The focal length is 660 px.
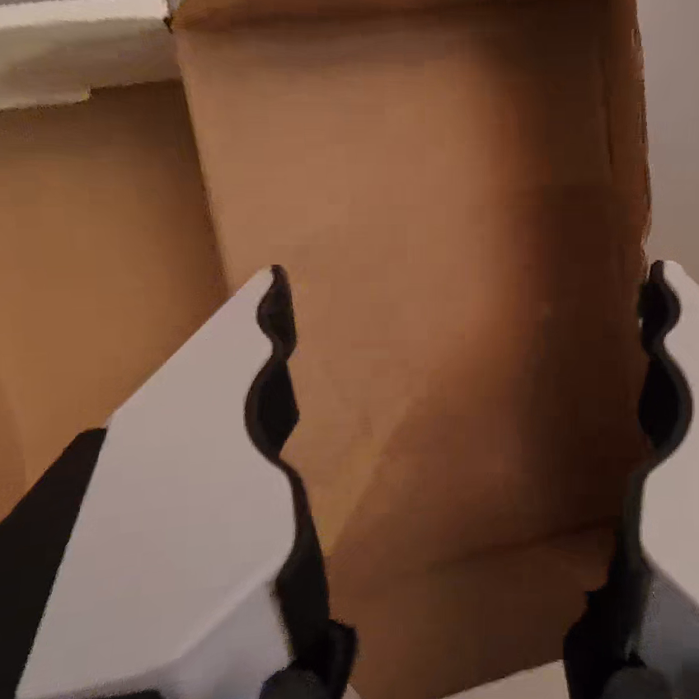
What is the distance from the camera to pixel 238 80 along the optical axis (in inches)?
6.08

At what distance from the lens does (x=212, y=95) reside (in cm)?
15.6

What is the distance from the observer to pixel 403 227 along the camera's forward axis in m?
0.162

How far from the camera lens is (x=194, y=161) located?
208 millimetres

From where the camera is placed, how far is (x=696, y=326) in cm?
10.1

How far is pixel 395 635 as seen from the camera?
0.536ft

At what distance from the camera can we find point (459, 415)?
172mm

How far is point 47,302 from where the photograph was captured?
0.213 meters
